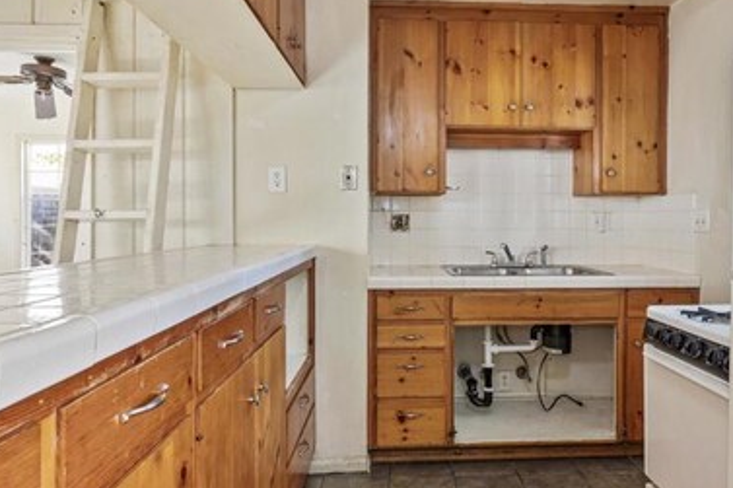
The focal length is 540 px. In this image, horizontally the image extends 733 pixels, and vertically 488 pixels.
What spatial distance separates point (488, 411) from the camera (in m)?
2.87

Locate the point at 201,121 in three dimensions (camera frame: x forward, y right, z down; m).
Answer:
(2.49, -0.72, -0.54)

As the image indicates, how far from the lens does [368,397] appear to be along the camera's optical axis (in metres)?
2.46

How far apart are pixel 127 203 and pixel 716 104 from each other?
2.64 m

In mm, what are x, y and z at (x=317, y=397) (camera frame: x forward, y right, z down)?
(2466, -201, 679)

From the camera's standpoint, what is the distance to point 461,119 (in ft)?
8.87

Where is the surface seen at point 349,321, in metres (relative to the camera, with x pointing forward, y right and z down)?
(2.46, -0.07, 0.35)

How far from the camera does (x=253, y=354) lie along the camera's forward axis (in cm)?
142

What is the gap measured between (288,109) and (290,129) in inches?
3.4

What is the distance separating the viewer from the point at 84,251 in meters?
2.60

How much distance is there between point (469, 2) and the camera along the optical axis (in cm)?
266

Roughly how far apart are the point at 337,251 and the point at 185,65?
1.05 metres

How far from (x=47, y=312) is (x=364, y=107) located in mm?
1909

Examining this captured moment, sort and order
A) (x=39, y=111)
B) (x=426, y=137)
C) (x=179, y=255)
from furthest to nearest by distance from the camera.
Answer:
1. (x=39, y=111)
2. (x=426, y=137)
3. (x=179, y=255)

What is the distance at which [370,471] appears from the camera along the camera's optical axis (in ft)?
8.01

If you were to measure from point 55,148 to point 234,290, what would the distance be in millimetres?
5434

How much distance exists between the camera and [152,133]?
2521mm

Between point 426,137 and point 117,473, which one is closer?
point 117,473

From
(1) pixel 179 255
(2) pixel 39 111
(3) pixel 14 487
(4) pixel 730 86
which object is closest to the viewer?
(3) pixel 14 487

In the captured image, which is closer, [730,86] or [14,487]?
[14,487]

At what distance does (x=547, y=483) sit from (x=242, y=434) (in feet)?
5.07

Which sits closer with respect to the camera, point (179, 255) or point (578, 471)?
point (179, 255)

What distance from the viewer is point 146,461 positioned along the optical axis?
0.85 metres
